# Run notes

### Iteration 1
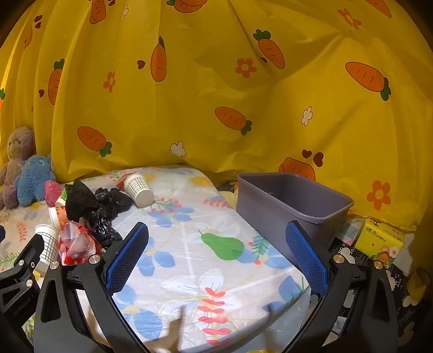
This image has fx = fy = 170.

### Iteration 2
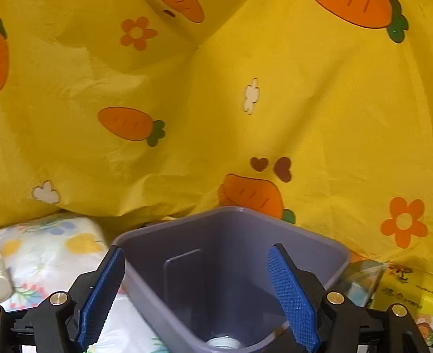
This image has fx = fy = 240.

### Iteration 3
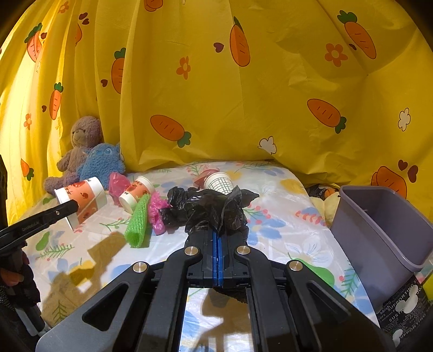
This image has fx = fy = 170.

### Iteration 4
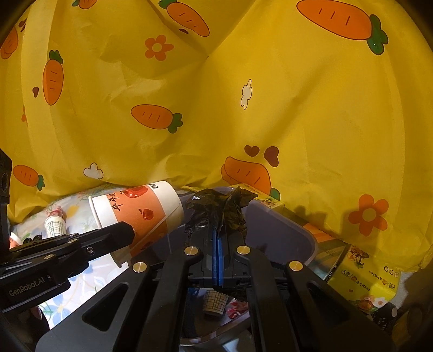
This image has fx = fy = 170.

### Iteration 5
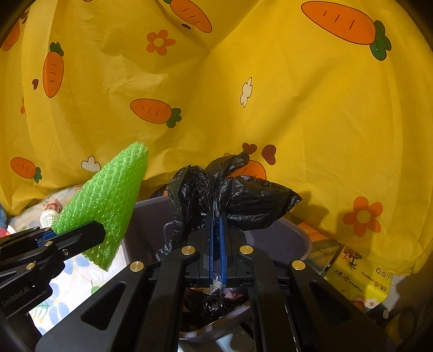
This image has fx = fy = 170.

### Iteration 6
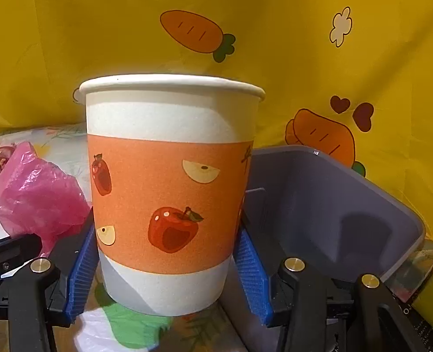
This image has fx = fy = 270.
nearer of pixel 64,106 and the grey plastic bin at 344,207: grey plastic bin at 344,207
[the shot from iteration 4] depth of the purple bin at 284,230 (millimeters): 244
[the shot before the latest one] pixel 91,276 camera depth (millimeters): 200
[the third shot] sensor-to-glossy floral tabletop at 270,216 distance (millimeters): 324
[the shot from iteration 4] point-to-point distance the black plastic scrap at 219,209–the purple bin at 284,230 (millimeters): 180
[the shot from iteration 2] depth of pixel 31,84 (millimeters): 382
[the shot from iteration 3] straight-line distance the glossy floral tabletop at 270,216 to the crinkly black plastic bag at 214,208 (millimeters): 246
